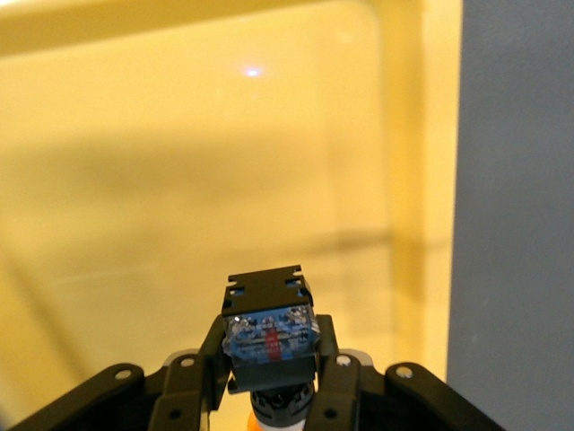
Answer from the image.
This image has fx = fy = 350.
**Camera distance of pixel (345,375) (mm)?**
approximately 109 mm

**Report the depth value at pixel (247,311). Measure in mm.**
approximately 127 mm

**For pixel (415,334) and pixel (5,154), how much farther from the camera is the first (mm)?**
approximately 60 mm

